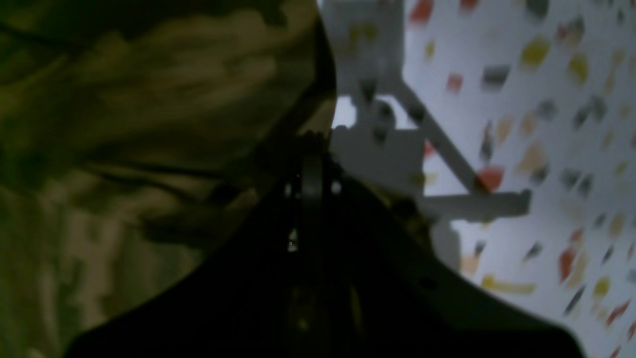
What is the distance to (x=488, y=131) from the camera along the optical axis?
0.417 feet

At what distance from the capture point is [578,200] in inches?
5.34

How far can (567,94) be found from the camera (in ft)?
0.42

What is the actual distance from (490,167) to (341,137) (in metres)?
0.07

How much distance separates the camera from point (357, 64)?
0.12 m

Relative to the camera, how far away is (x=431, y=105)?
0.12 metres

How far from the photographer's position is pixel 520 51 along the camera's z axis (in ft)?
0.41

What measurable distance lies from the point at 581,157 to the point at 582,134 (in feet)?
0.04

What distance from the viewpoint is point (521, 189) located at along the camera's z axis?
132mm

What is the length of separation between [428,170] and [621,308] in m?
0.14

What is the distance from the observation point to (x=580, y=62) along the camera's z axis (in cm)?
12.8

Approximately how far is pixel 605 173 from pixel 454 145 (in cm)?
8.4

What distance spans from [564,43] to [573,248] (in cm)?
10.1

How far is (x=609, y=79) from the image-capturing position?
0.13m

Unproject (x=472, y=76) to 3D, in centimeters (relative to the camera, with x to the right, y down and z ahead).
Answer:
(7.0, -4.7, 12.3)

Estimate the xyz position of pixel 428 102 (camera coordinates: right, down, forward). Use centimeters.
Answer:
(4.9, -3.5, 12.3)

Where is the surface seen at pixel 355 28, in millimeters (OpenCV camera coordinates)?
(16, -64, 114)

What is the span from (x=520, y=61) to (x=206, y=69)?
0.458ft
